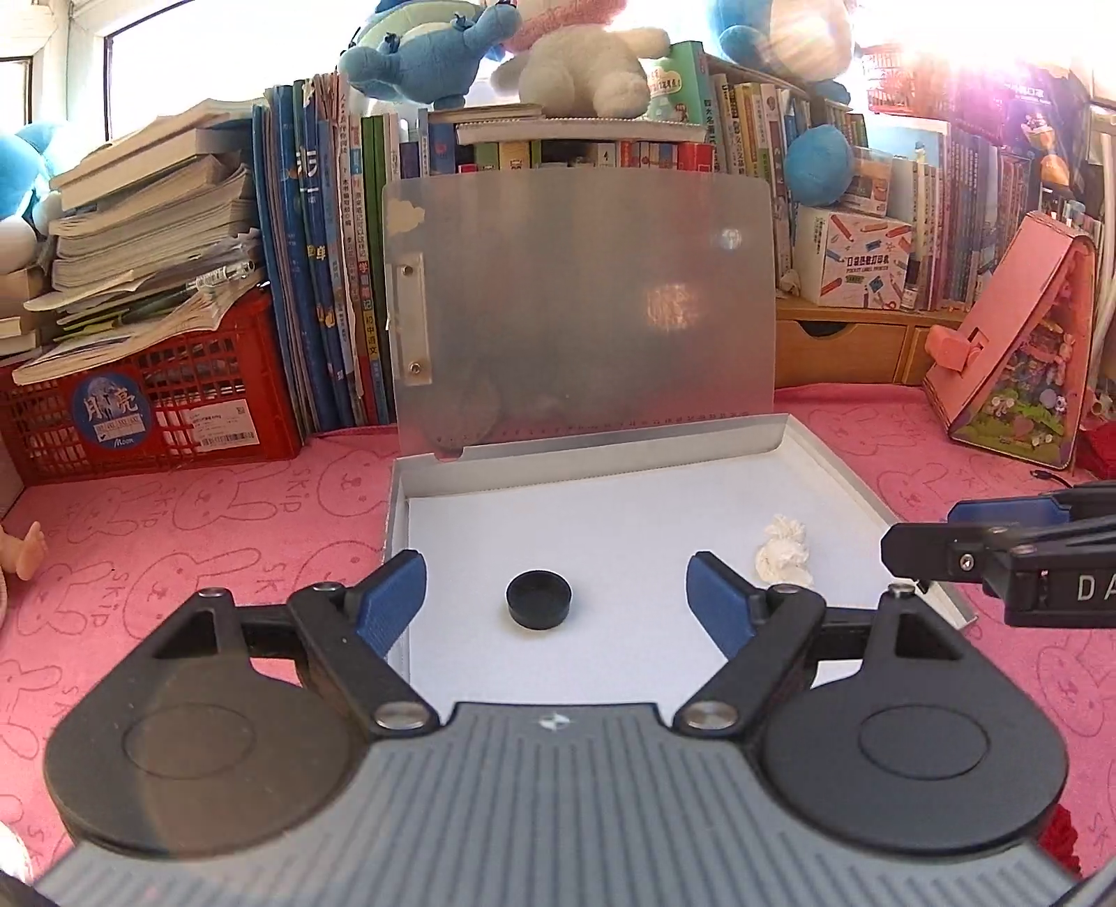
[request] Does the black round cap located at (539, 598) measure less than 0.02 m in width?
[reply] nope
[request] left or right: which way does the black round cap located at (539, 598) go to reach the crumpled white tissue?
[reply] right
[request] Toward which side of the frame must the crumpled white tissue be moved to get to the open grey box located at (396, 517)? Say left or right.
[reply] left
